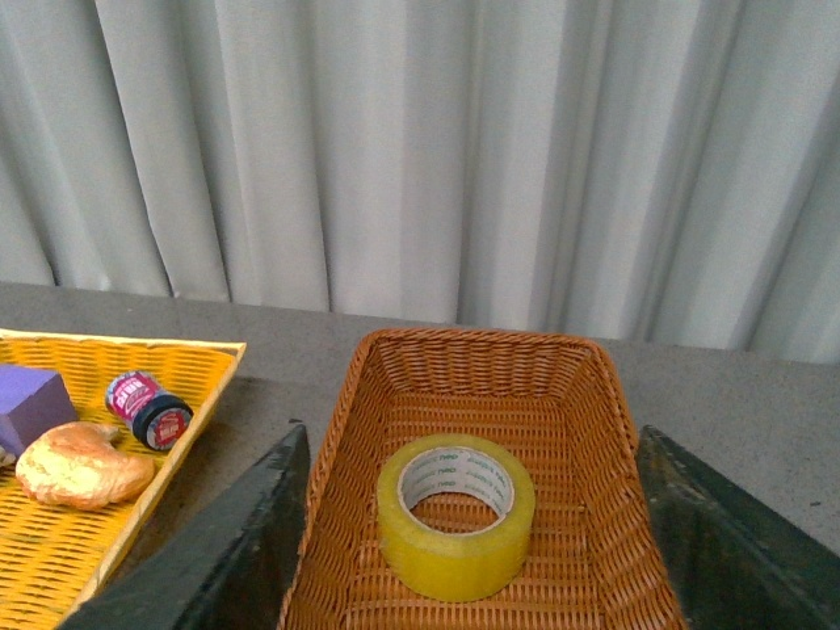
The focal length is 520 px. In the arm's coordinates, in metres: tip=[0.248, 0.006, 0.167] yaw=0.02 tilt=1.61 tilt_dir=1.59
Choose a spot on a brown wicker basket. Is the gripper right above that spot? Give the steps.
Brown wicker basket: pixel (382, 395)
Spot straight below the gripper: below the image
Offset right in the image ≈ -0.051 m
Offset up in the image ≈ 0.340 m
Image right, in the arm's axes = (cos(yaw), sin(yaw)) = (cos(0.02), sin(0.02)) = (1.000, 0.020)
Image up, in the arm's axes = (-sin(yaw), cos(yaw)) = (-0.020, 1.000)
Move = offset right × image right + offset up × image up = -0.051 × (1.000, 0.020) + 0.340 × (-0.020, 1.000) = (-0.058, 0.339) m
Target = tip + move = (0.248, 0.006) + (-0.058, 0.339) = (0.190, 0.345) m
Length of the move = √((-0.058)² + 0.339²) = 0.344 m
Lined up (within 0.02 m)? 0.344 ≥ 0.02, so no
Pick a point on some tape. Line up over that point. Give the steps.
Tape: pixel (456, 516)
Spot straight below the gripper: below the image
Offset right in the image ≈ 0.014 m
Offset up in the image ≈ 0.215 m
Image right, in the arm's axes = (cos(yaw), sin(yaw)) = (cos(0.02), sin(0.02)) = (1.000, 0.020)
Image up, in the arm's axes = (-sin(yaw), cos(yaw)) = (-0.020, 1.000)
Move = offset right × image right + offset up × image up = 0.014 × (1.000, 0.020) + 0.215 × (-0.020, 1.000) = (0.010, 0.215) m
Target = tip + move = (0.248, 0.006) + (0.010, 0.215) = (0.258, 0.221) m
Length of the move = √(0.010² + 0.215²) = 0.215 m
Lined up before the move (within 0.02 m)? 0.215 ≥ 0.02, so no
